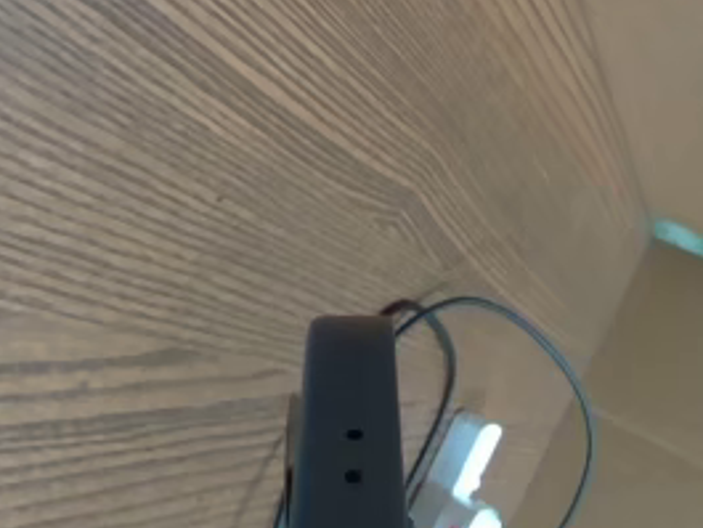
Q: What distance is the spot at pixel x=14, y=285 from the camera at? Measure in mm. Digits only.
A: 239
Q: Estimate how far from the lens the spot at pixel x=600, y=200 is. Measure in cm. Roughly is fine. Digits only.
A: 74
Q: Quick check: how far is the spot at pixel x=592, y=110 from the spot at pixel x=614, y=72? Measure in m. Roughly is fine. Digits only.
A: 0.03
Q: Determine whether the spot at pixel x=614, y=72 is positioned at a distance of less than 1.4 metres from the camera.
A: Yes.
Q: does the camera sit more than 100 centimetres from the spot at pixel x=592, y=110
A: No.
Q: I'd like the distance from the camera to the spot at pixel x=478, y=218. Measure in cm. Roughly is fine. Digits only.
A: 51
